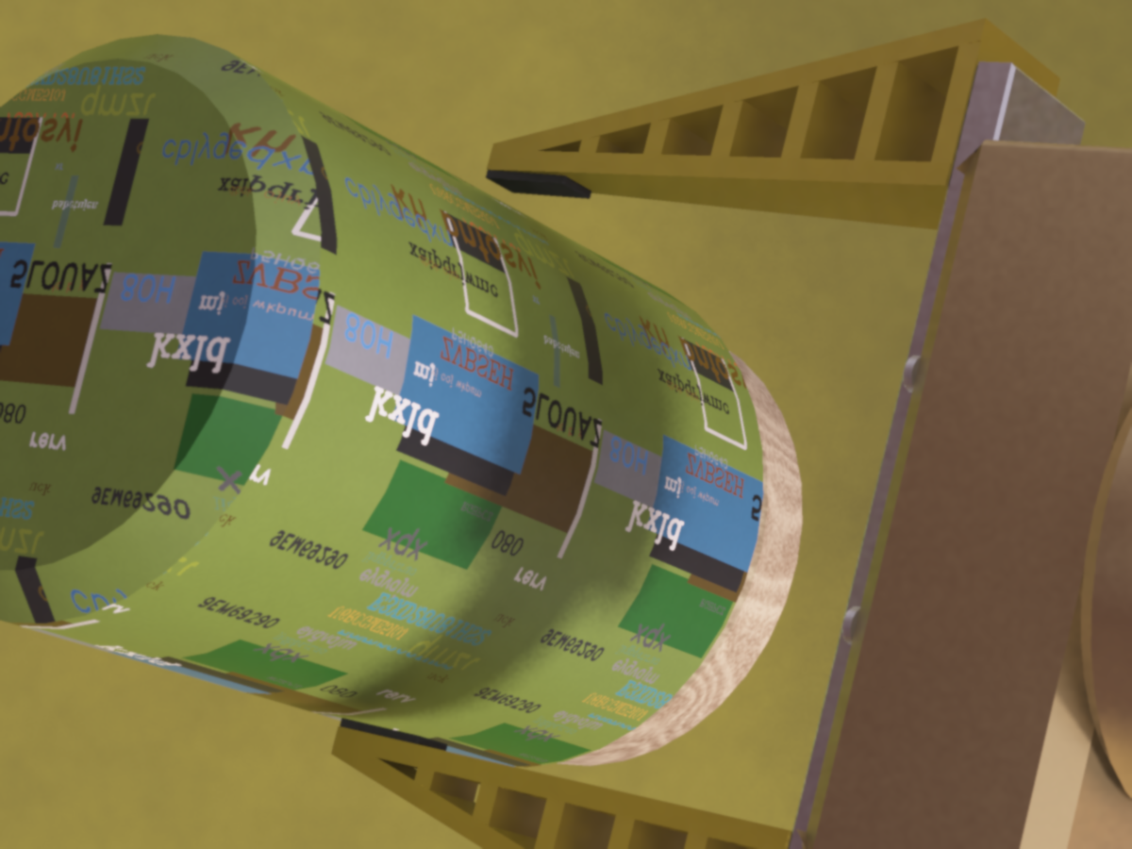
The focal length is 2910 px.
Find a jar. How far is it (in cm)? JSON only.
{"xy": [363, 426], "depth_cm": 39.1}
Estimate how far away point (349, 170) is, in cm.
39.8
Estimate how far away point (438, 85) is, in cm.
173.8
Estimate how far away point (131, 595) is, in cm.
38.7
